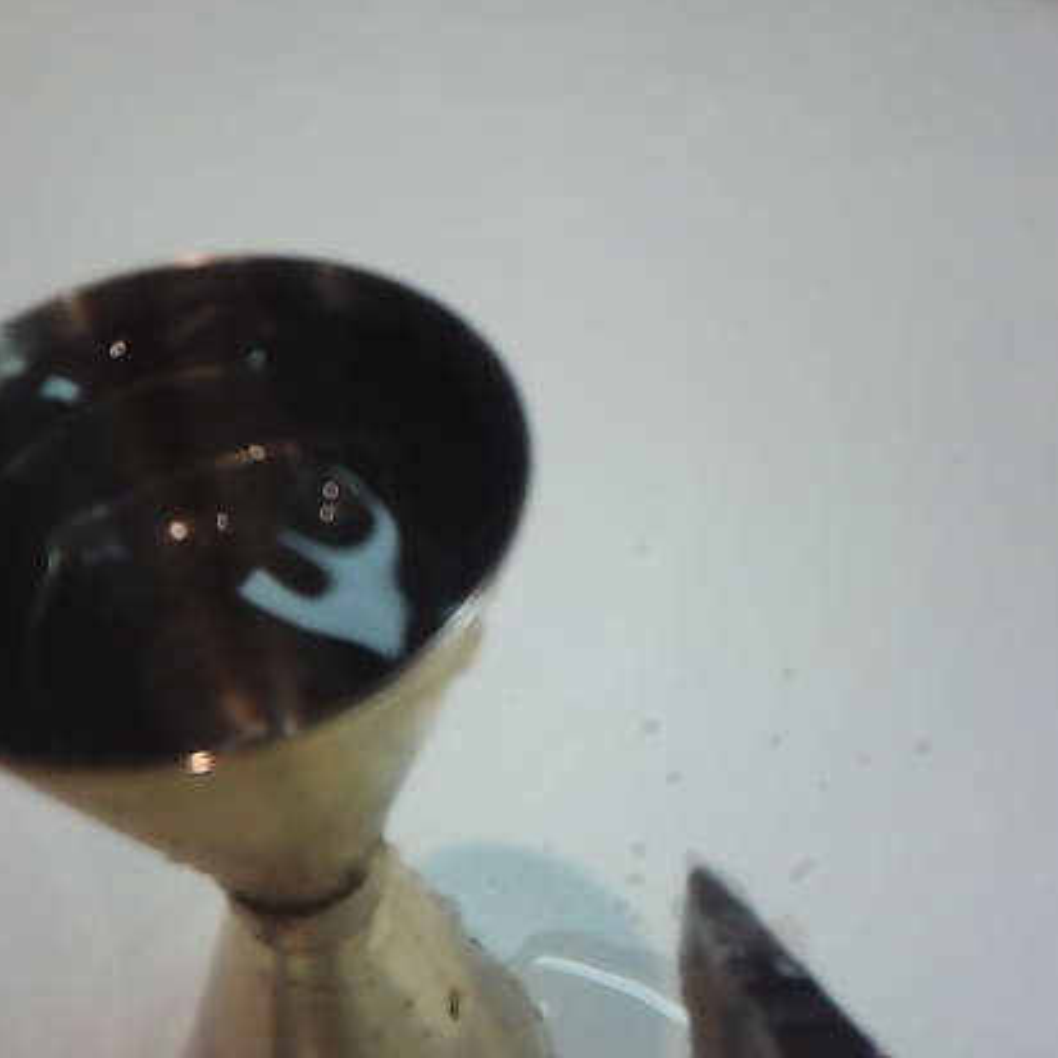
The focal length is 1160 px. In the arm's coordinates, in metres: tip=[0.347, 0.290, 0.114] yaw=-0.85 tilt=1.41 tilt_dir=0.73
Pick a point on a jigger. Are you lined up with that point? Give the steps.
Jigger: pixel (167, 557)
Going straight down, the gripper lands at: (270, 918)
Error right in the image: about -0.006 m
Error up in the image: about 0.013 m
Image right, in the arm's axes = (cos(yaw), sin(yaw)) = (cos(-0.85), sin(-0.85)) = (0.660, -0.751)
Image up, in the arm's axes = (-sin(yaw), cos(yaw)) = (0.751, 0.660)
Move = error right * image right + error up * image up = -0.006 * (0.660, -0.751) + 0.013 * (0.751, 0.660) = (0.006, 0.013) m
New position = tip + move = (0.347, 0.290) + (0.006, 0.013) = (0.353, 0.303) m
Length of the move = sqrt(0.006^2 + 0.013^2) = 0.014 m
Lined up (within 0.02 m)? 0.014 < 0.02, so yes
